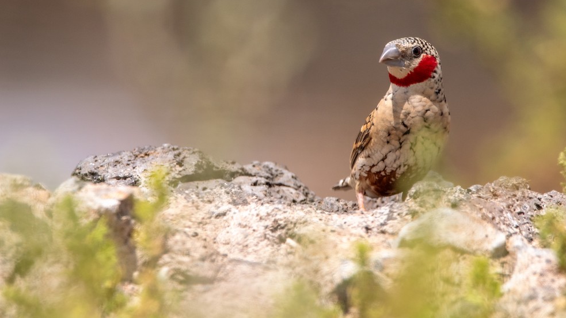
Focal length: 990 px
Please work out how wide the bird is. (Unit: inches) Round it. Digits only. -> 2
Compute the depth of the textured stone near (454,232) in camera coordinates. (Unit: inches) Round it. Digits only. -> 16
